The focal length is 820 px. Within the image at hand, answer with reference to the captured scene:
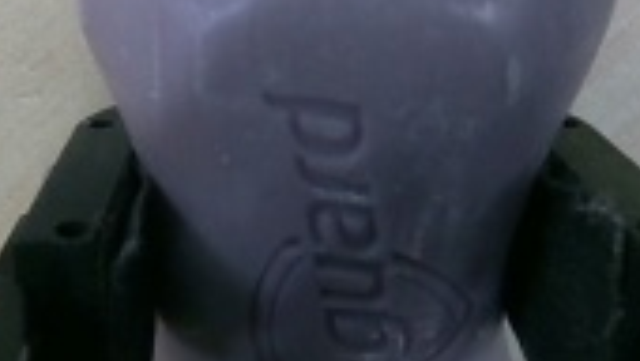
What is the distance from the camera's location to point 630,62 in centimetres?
12.0

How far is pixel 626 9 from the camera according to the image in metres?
0.117

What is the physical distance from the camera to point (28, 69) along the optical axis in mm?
112

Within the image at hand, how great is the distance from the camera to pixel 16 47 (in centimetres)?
11.1

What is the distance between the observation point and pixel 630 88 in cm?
12.1
